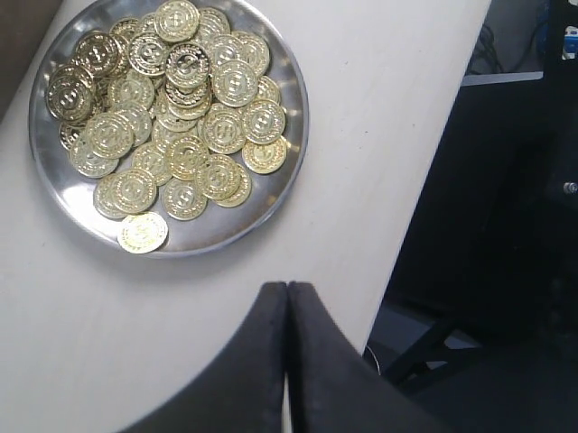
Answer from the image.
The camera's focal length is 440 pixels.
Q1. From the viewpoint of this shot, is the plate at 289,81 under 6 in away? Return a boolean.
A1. false

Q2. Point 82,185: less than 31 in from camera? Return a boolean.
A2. true

